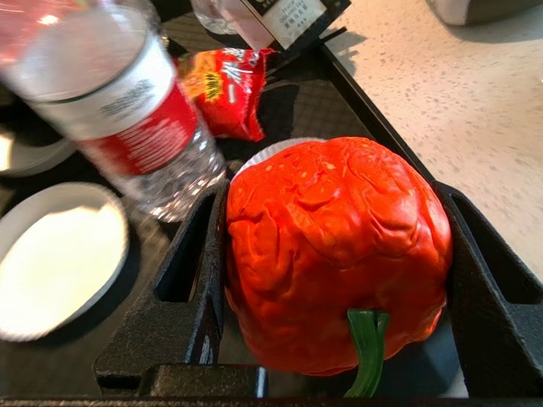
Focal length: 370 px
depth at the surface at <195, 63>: 27.9 centimeters
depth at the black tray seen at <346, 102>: 30.3 centimeters
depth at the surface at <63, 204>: 30.9 centimeters
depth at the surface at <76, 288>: 28.0 centimeters
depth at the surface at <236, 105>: 26.3 centimeters
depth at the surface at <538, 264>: 20.6 centimeters
